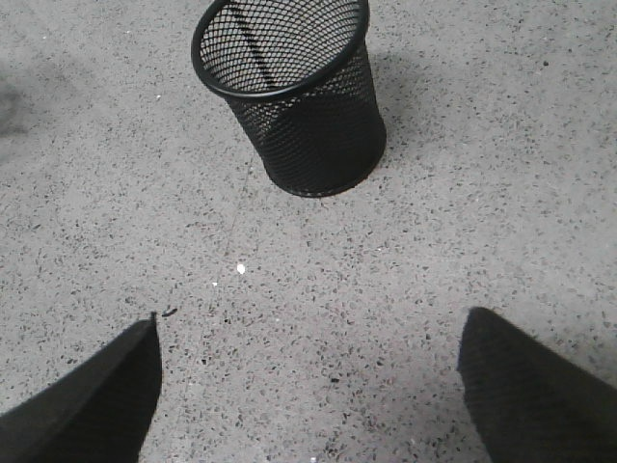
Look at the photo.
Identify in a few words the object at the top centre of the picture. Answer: a black mesh cup
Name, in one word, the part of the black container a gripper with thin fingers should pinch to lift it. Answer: rim
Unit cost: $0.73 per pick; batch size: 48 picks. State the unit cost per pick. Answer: The unit cost is $0.73 per pick.
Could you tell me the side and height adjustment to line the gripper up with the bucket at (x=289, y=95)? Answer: 1 cm to the left and 5 cm up
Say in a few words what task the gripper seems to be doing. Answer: approaching a container on a speckled surface
